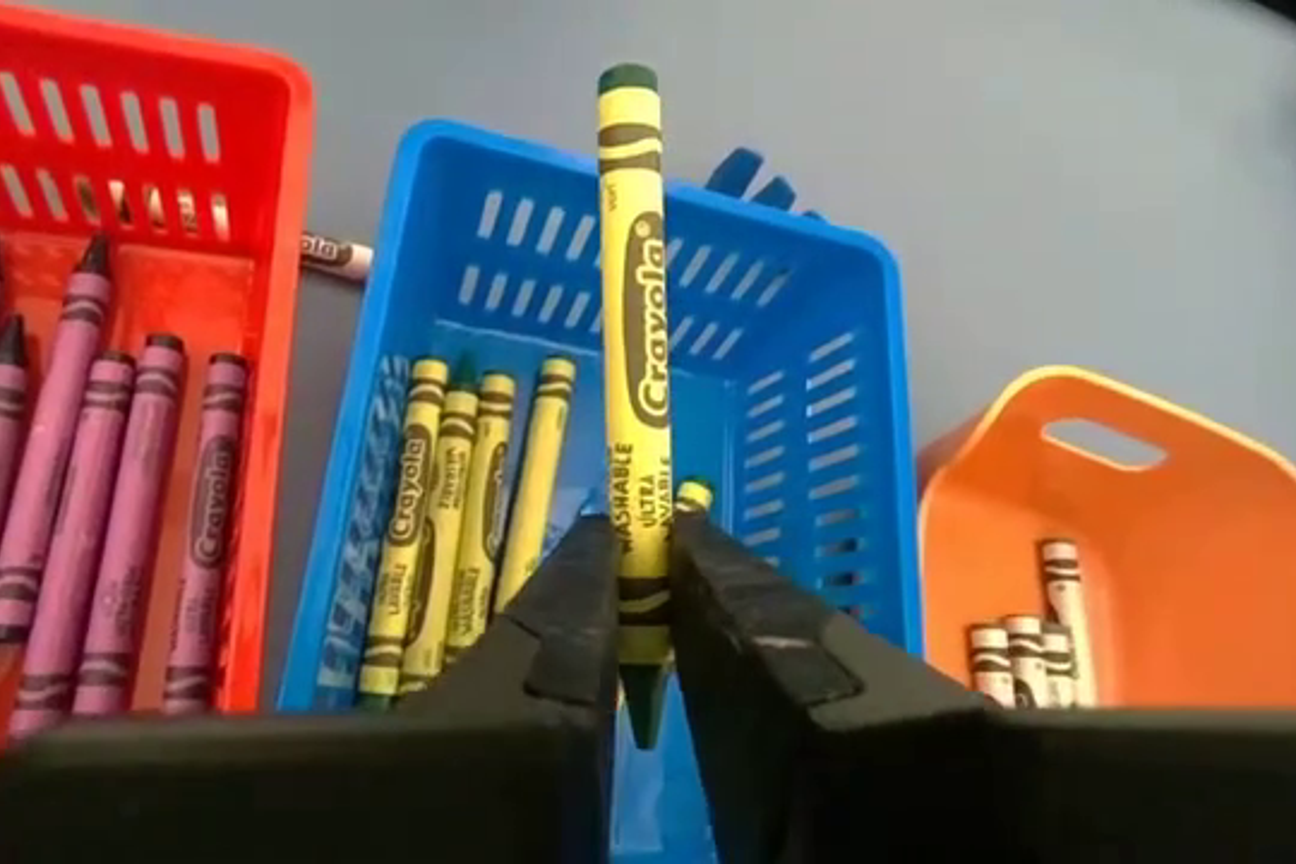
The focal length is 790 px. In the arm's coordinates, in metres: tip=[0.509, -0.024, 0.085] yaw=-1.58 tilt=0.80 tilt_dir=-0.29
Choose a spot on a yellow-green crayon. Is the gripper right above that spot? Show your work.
Yellow-green crayon: pixel (632, 337)
Where the gripper would land: (517, 643)
Gap right in the picture ~ -0.007 m, ignoring height (the point only appears right of the landing spot because of the viewpoint)
Gap up in the picture ~ 0.024 m
Picture right, in the arm's axes = (cos(yaw), sin(yaw)) = (cos(-1.58), sin(-1.58)) = (-0.009, -1.000)
Picture up, in the arm's axes = (-sin(yaw), cos(yaw)) = (1.000, -0.009)
Move = gap right * picture right + gap up * picture up = -0.007 * (-0.009, -1.000) + 0.024 * (1.000, -0.009) = (0.024, 0.007) m
New position = tip + move = (0.509, -0.024) + (0.024, 0.007) = (0.533, -0.017) m
Length of the move = sqrt(0.024**2 + 0.007**2) = 0.025 m
Lined up (within 0.02 m)? 0.025 >= 0.02, so no
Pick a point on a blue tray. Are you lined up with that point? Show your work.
Blue tray: pixel (846, 414)
Where the gripper would land: (517, 643)
Gap right in the picture ~ 0.066 m
Gap up in the picture ~ 0.048 m
Picture right, in the arm's axes = (cos(yaw), sin(yaw)) = (cos(-1.58), sin(-1.58)) = (-0.009, -1.000)
Picture up, in the arm's axes = (-sin(yaw), cos(yaw)) = (1.000, -0.009)
Move = gap right * picture right + gap up * picture up = 0.066 * (-0.009, -1.000) + 0.048 * (1.000, -0.009) = (0.047, -0.066) m
New position = tip + move = (0.509, -0.024) + (0.047, -0.066) = (0.556, -0.090) m
Length of the move = sqrt(0.047**2 + (-0.066)**2) = 0.081 m
Lined up (within 0.02 m)? 0.081 >= 0.02, so no
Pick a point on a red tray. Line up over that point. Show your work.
Red tray: pixel (265, 145)
Where the gripper would land: (517, 643)
Gap right in the picture ~ -0.065 m
Gap up in the picture ~ 0.092 m
Picture right, in the arm's axes = (cos(yaw), sin(yaw)) = (cos(-1.58), sin(-1.58)) = (-0.009, -1.000)
Picture up, in the arm's axes = (-sin(yaw), cos(yaw)) = (1.000, -0.009)
Move = gap right * picture right + gap up * picture up = -0.065 * (-0.009, -1.000) + 0.092 * (1.000, -0.009) = (0.093, 0.064) m
New position = tip + move = (0.509, -0.024) + (0.093, 0.064) = (0.602, 0.040) m
Length of the move = sqrt(0.093**2 + 0.064**2) = 0.113 m
Lined up before moving (within 0.02 m)? 0.113 >= 0.02, so no
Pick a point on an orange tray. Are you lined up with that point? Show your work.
Orange tray: pixel (1162, 577)
Where the gripper would land: (517, 643)
Gap right in the picture ~ 0.177 m
Gap up in the picture ~ 0.022 m
Picture right, in the arm's axes = (cos(yaw), sin(yaw)) = (cos(-1.58), sin(-1.58)) = (-0.009, -1.000)
Picture up, in the arm's axes = (-sin(yaw), cos(yaw)) = (1.000, -0.009)
Move = gap right * picture right + gap up * picture up = 0.177 * (-0.009, -1.000) + 0.022 * (1.000, -0.009) = (0.020, -0.177) m
New position = tip + move = (0.509, -0.024) + (0.020, -0.177) = (0.529, -0.201) m
Length of the move = sqrt(0.020**2 + (-0.177)**2) = 0.178 m
Lined up (within 0.02 m)? 0.178 >= 0.02, so no
